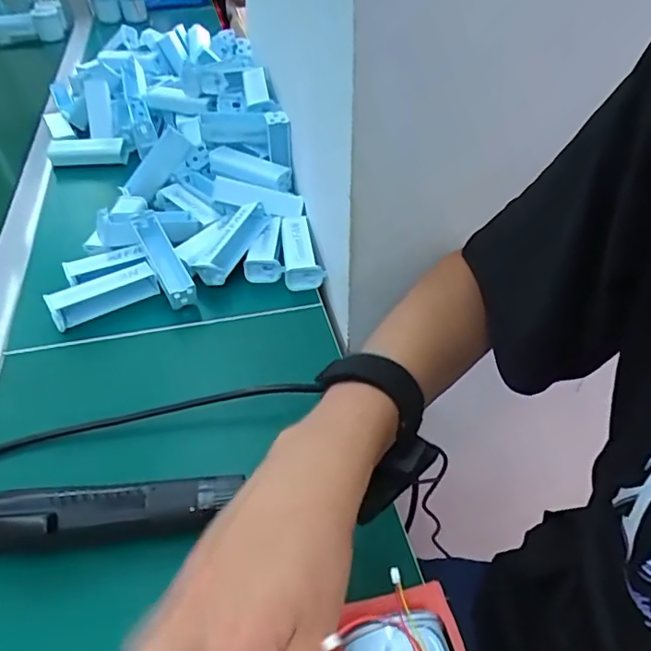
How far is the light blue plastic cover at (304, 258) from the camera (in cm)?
59.4
